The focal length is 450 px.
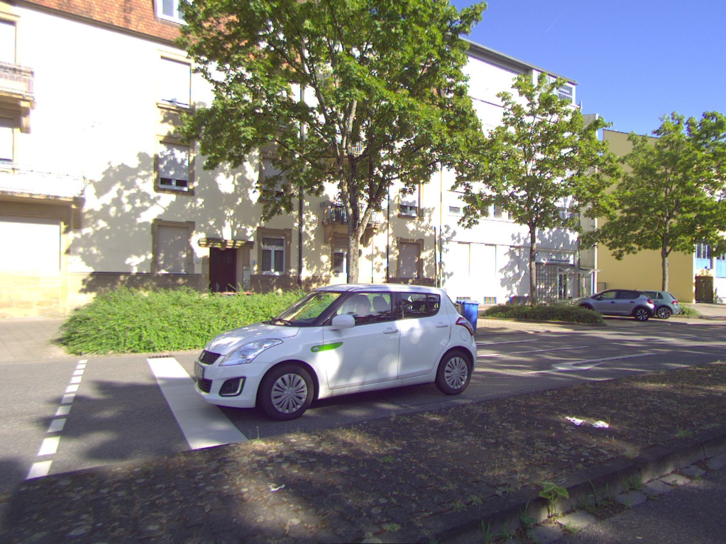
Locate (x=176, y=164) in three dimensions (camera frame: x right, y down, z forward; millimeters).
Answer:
(-7991, -4418, 19376)

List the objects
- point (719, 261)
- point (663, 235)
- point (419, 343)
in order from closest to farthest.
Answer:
point (419, 343) → point (663, 235) → point (719, 261)

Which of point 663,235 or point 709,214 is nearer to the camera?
point 709,214

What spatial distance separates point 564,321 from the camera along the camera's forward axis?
61.5 ft

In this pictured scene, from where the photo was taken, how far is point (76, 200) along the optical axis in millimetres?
16871

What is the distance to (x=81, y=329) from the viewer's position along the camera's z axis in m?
10.0

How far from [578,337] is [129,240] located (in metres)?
17.0

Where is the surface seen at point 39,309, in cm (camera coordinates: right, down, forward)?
(-1196, 133, 1682)

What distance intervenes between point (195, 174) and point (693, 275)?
156ft

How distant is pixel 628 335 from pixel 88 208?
64.8 feet

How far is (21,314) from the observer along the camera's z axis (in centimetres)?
1605

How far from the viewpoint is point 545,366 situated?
313 inches

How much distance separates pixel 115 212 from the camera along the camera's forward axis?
59.2ft

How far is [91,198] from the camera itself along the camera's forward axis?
17665mm

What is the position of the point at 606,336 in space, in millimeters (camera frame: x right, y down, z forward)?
(7308, 1862, 13228)

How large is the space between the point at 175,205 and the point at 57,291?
535 cm

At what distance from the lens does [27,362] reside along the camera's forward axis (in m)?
8.49

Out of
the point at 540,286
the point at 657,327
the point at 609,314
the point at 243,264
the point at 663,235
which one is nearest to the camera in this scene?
the point at 657,327

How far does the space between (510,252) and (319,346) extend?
26589 mm

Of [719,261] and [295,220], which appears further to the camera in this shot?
[719,261]

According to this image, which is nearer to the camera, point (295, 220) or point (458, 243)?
point (295, 220)

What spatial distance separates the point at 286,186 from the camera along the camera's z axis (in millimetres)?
21625

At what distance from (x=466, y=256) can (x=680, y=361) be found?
19.8 metres
